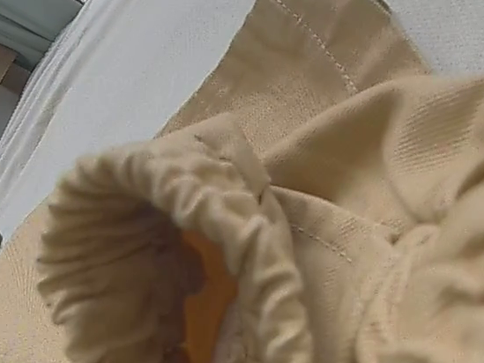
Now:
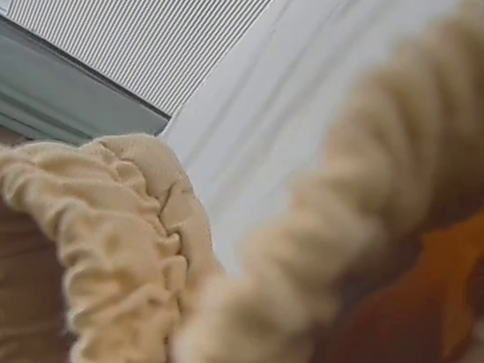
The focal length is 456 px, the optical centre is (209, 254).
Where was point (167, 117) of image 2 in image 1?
[79, 2]
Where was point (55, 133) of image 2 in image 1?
out of view
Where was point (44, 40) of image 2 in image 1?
out of view
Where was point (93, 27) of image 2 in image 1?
out of view
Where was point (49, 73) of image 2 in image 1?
out of view
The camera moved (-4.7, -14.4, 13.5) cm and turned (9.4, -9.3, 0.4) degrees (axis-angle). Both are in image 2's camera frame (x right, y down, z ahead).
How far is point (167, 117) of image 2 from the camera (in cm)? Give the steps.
Same point in image 1: (79, 2)
Lens distortion: too large to triangulate
Estimated depth ~ 121.1 cm
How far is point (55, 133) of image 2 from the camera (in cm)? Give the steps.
Same point in image 1: out of view, so can't triangulate
Estimated depth ~ 120.9 cm
